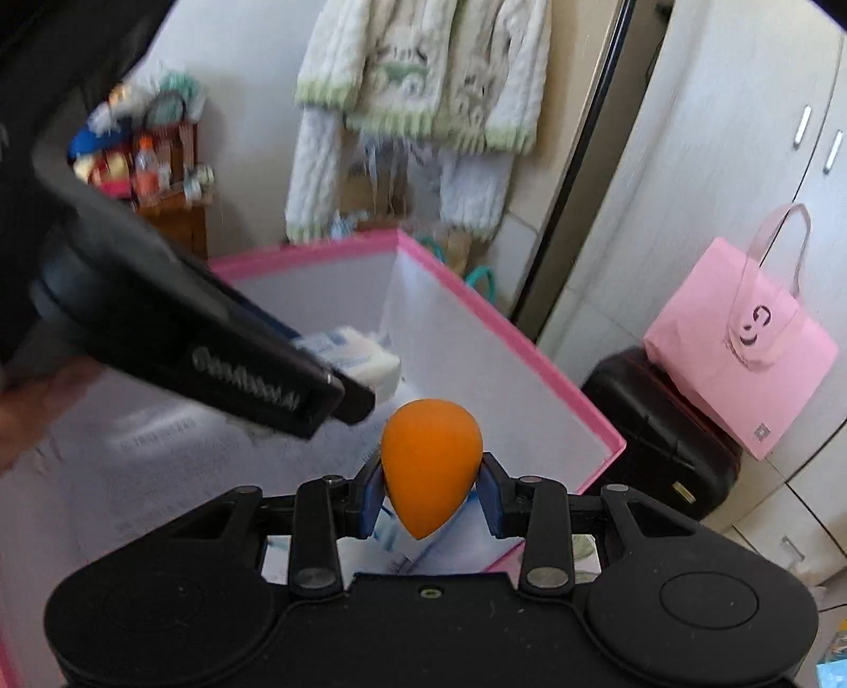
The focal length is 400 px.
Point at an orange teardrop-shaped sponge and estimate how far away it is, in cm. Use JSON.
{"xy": [430, 447], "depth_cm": 12.7}
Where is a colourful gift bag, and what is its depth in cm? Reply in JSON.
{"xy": [736, 340], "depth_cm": 51.1}
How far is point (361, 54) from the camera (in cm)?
54.1
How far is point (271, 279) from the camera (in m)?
0.220
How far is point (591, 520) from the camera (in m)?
0.083
